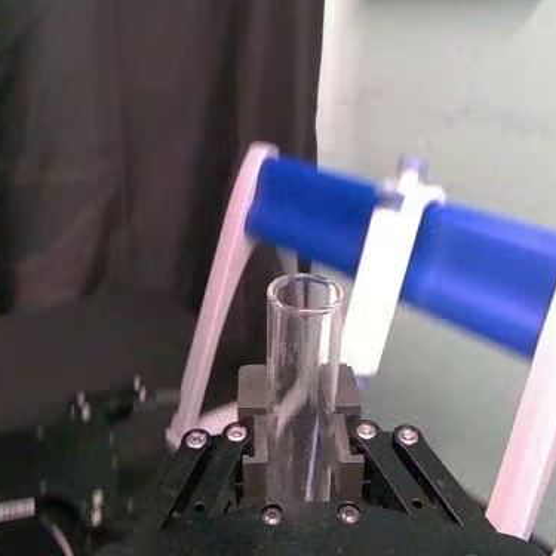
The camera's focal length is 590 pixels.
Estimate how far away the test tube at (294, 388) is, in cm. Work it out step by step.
True size ≈ 1.6 cm
Edge pixels: (268, 388), (335, 389)
Size in pixels = √((335 − 268)² + (389 − 388)²) = 67 px
Depth = focal length × true size ÷ size in pixels = 590 × 1.6 ÷ 67 = 14.1 cm
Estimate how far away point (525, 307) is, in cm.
31.7
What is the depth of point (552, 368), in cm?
29.4
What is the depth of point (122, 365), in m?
0.66
